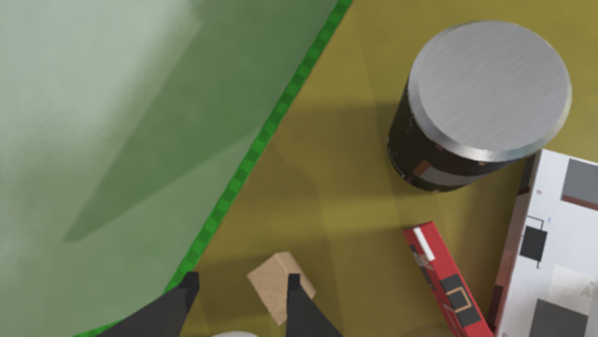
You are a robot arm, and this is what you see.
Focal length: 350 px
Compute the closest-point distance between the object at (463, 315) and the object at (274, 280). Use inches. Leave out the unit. 3.0
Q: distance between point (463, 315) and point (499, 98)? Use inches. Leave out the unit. 4.9
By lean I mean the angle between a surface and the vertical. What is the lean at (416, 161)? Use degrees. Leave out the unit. 0
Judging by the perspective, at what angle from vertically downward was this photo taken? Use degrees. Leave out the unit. 15
